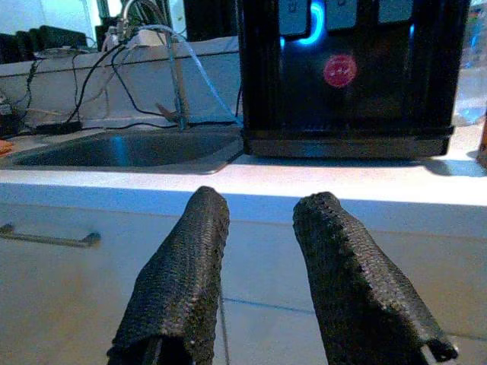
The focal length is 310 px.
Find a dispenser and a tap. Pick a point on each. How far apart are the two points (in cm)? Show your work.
Dispenser: at (351, 77), depth ≈ 42.7 cm
Tap: at (171, 61), depth ≈ 80.2 cm
Offset across the image ≈ 38.1 cm
Depth offset = 80.2 - 42.7 = 37.5 cm
Straight-line distance = √(offset across the image² + depth offset²) = √(38.1² + 37.5²) = 53.5 cm
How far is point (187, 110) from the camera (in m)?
0.863
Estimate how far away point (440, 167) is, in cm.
36.8
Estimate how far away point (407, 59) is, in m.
0.396
